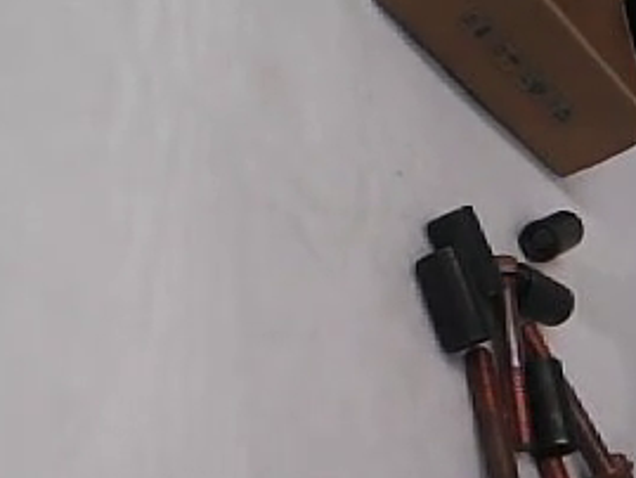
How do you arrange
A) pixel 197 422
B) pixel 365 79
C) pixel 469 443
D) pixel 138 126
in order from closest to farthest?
pixel 197 422 < pixel 138 126 < pixel 469 443 < pixel 365 79

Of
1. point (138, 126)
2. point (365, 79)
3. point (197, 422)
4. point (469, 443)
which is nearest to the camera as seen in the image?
point (197, 422)

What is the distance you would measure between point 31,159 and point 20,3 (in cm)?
4.5

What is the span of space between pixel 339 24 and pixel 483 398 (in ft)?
0.473

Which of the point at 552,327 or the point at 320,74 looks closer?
the point at 320,74

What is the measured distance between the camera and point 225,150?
33.4cm

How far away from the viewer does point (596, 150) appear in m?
0.521

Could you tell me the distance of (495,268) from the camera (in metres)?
0.409

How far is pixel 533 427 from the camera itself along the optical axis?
1.318 feet

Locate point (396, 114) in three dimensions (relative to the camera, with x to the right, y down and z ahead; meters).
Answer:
(0.029, -0.046, 0.433)

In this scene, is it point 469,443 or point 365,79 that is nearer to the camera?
point 469,443

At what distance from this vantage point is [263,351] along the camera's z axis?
309mm

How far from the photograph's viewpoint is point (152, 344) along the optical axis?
0.905ft

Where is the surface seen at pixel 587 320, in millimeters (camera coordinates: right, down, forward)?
(115, 35, 499)

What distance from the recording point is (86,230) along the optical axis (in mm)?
274

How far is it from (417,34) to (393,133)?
2.43 inches

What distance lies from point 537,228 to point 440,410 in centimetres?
13.0

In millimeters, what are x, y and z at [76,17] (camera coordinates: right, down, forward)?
(-62, -57, 305)

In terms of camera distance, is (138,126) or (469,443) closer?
(138,126)

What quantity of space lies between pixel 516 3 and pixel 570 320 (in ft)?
0.429

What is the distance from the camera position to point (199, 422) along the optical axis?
0.912 ft

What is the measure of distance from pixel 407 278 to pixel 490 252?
0.038m

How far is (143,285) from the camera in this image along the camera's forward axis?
282 millimetres
